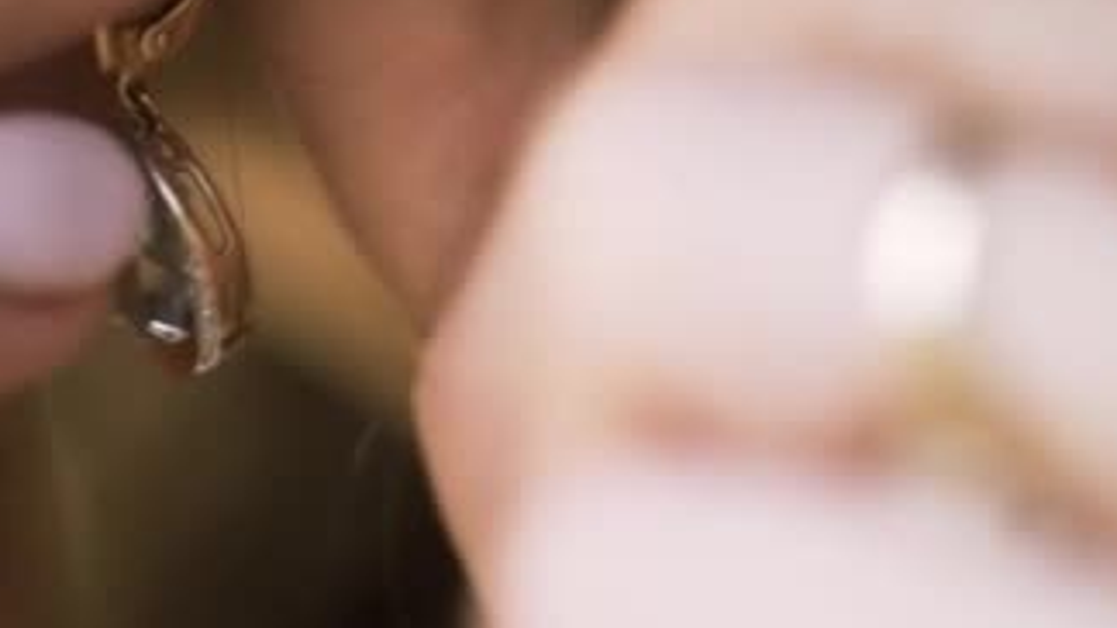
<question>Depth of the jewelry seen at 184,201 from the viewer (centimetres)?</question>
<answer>16.8 cm</answer>
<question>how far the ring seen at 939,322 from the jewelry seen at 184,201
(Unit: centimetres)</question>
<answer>5.3 cm</answer>
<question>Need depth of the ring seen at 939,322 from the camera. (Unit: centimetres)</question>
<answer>13.0 cm</answer>
